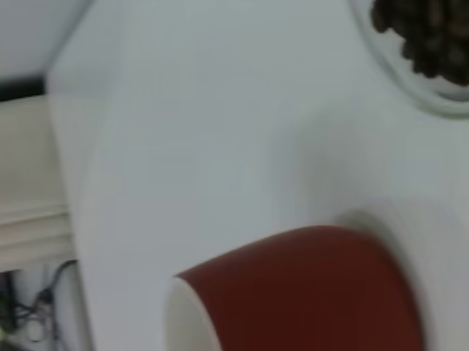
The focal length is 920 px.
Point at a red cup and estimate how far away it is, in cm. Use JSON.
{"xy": [295, 339], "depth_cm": 34.6}
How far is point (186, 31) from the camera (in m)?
0.572
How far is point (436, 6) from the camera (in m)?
0.212
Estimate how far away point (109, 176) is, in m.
0.776
